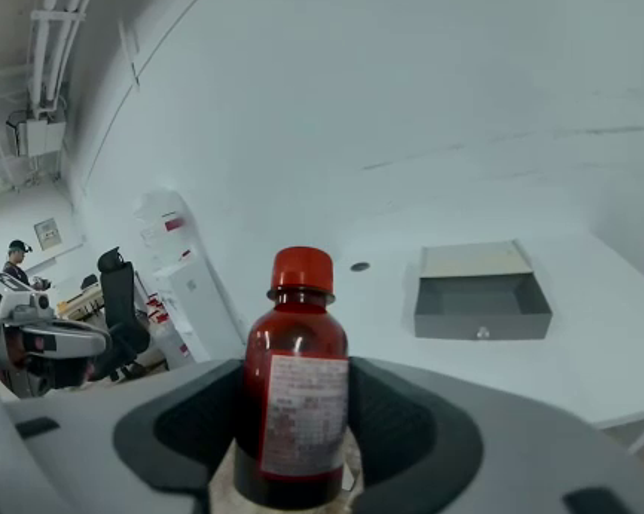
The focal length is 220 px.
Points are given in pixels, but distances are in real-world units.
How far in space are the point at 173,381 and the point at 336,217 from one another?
781 mm

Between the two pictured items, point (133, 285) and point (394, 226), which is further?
point (133, 285)

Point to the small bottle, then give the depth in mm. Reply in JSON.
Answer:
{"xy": [296, 378], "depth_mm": 77}

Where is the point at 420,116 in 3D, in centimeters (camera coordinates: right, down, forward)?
(29.4, -40.4, 57.1)

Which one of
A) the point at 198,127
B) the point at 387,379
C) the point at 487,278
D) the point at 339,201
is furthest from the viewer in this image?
the point at 198,127

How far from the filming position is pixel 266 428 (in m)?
0.073

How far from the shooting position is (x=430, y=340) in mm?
378

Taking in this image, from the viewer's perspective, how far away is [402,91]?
556 millimetres

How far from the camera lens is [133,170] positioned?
124.5 centimetres

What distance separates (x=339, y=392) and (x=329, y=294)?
42 millimetres

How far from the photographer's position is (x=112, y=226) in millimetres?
1812

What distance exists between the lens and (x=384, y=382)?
2.82 inches

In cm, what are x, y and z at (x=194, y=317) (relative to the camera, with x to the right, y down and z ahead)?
(-72.3, 35.1, 113.6)

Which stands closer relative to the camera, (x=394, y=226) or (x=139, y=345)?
(x=394, y=226)

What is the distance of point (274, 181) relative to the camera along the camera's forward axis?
0.853m

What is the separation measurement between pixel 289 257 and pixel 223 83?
3.432 ft

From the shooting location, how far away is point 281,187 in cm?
85.1

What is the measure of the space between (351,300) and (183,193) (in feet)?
3.643
